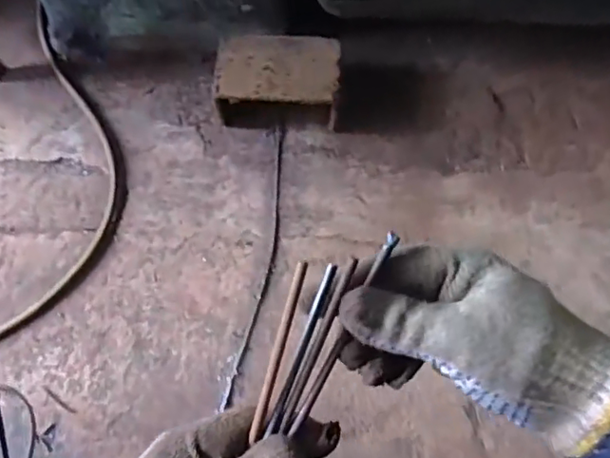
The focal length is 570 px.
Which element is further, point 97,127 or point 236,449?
point 97,127

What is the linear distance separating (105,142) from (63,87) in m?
0.226

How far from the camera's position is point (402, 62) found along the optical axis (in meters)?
1.506

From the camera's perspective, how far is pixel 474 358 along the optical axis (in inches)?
10.06

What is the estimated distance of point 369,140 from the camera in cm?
146.2

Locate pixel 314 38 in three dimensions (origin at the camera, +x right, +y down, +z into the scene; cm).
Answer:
(2.5, -47.8, 144.0)

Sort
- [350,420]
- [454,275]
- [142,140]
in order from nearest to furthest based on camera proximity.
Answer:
1. [454,275]
2. [350,420]
3. [142,140]

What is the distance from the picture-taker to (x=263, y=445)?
286mm

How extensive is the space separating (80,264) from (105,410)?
34.3cm

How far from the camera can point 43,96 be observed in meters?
1.547

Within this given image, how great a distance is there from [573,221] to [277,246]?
69.6 cm

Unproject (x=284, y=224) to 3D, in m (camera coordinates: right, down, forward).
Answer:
(-0.049, -0.010, 1.365)

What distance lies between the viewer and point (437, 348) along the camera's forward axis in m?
0.265

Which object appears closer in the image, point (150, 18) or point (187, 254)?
point (187, 254)

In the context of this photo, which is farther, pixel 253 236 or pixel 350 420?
pixel 253 236

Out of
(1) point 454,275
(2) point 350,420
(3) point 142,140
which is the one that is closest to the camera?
(1) point 454,275

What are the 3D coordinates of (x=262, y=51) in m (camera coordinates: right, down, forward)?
(-0.105, -0.439, 1.420)

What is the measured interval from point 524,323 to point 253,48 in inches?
50.66

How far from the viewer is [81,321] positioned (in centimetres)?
128.6

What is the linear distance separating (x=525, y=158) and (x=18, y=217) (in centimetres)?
126.8

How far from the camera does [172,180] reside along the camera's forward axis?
55.99 inches

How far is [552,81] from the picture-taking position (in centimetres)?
147.1

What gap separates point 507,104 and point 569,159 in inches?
8.15
